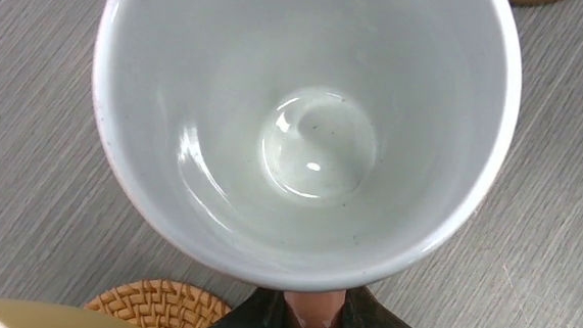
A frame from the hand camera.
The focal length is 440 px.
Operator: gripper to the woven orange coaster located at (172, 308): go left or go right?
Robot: Left
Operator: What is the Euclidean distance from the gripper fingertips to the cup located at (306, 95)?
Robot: Approx. 6.3 cm
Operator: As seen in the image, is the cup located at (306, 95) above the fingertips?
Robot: Yes
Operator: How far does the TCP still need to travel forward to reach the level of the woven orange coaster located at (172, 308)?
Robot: Approx. 1.5 cm
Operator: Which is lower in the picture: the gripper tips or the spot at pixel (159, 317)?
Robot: The spot at pixel (159, 317)
